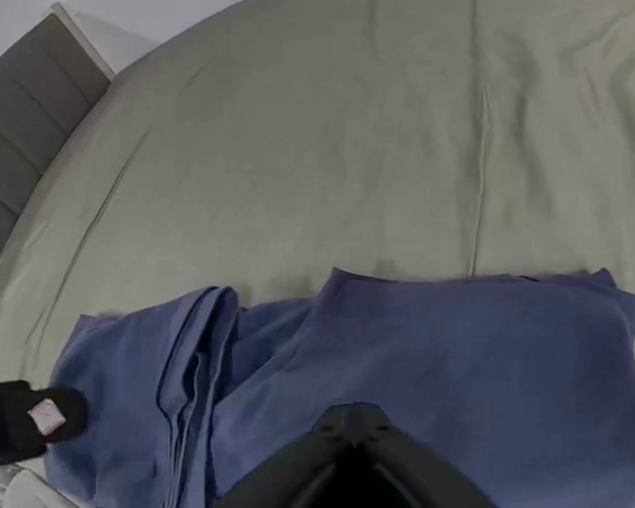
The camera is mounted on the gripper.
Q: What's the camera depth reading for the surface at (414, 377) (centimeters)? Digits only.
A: 17
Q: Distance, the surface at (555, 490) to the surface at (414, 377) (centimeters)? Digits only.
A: 9
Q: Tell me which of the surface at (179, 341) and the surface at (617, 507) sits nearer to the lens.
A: surface at (617, 507)
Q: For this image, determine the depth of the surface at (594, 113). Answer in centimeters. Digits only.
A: 22
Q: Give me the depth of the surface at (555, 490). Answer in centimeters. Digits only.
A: 11
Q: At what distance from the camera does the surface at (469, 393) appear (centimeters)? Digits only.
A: 15
